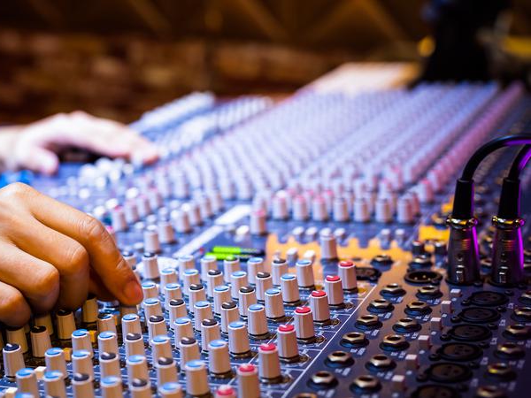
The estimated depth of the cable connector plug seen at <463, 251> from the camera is 80.1 cm.
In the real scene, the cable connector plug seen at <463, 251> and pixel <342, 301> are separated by 8.7 cm, point to point.
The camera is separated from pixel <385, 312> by 76.5 cm.
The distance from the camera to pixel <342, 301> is 78.5 cm.
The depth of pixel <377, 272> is 83.3 cm.
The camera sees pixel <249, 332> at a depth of 74.1 cm.
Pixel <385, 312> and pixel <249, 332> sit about 9.0 cm from each other.
